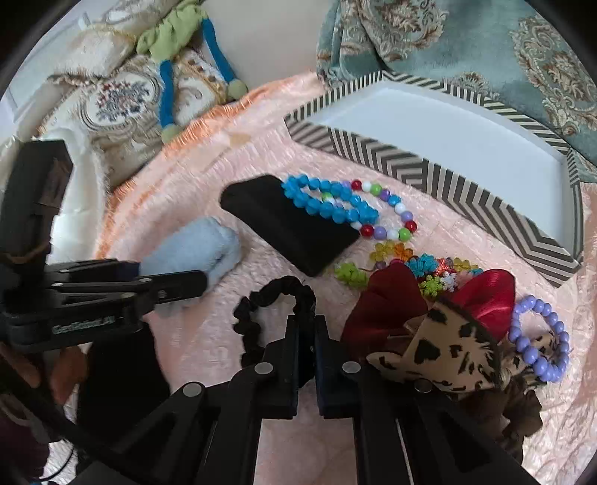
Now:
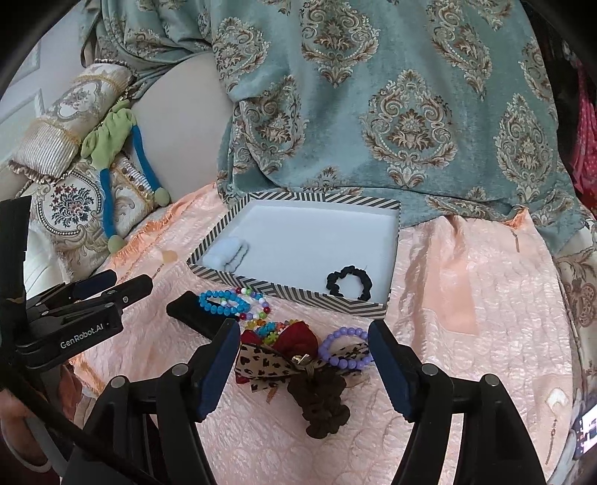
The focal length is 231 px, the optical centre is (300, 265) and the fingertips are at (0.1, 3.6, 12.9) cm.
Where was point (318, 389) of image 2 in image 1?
[519, 427]
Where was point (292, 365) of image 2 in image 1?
[493, 369]
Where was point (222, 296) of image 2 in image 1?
[326, 189]
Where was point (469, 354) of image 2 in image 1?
out of view
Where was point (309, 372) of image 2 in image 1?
[505, 385]
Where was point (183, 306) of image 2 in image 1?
[253, 194]
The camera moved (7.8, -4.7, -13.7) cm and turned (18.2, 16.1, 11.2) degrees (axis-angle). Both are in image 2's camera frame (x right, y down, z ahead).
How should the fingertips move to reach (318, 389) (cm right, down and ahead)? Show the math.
Same point in image 1: (519, 427)
Lens distortion: too large to triangulate
Depth ≈ 18.8 cm
Right of the camera ≈ 1.6 cm
Down from the camera ≈ 11.3 cm
Offset = (right, down, depth) - fingertips = (1.6, 11.3, 18.8) - (0.1, 3.6, 12.9) = (1.5, 7.7, 5.9) cm
Would closing now pinch that exact spot? no
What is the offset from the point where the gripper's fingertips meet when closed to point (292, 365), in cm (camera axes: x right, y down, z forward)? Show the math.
Same point in image 1: (493, 369)
Lens distortion: too large to triangulate
Depth ≈ 20.7 cm
Right of the camera ≈ -0.7 cm
Down from the camera ≈ 9.6 cm
Offset = (right, down, depth) - fingertips = (-0.7, 9.6, 20.7) - (0.1, 3.6, 12.9) = (-0.8, 6.0, 7.8) cm
Would closing now pinch that exact spot? no
